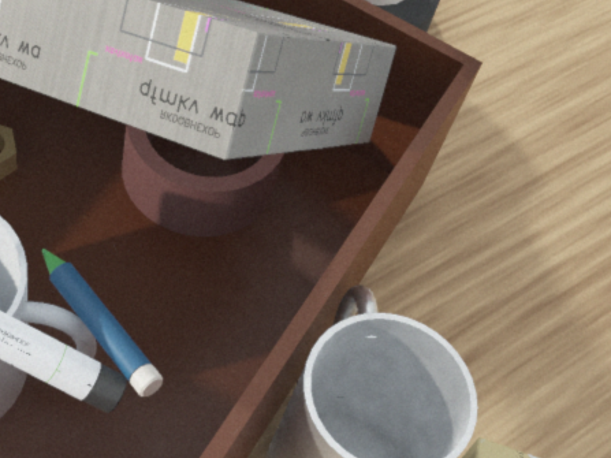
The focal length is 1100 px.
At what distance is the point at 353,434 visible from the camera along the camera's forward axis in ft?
2.004

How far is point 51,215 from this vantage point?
0.649 meters

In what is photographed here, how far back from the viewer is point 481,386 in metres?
0.648

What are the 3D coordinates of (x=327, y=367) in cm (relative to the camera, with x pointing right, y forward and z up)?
(1.1, 55.7, -6.9)

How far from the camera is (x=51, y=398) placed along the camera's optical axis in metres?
0.587

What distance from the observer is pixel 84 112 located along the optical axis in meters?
0.694

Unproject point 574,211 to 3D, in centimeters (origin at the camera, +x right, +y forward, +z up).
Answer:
(17.5, 73.2, 1.2)

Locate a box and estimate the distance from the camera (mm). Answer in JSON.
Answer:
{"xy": [120, 41], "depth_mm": 480}

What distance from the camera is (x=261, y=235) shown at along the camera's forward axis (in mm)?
670

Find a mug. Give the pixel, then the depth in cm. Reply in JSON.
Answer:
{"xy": [375, 416], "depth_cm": 60.7}

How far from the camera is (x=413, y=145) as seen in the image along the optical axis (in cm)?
57.8

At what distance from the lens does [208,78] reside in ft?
1.520
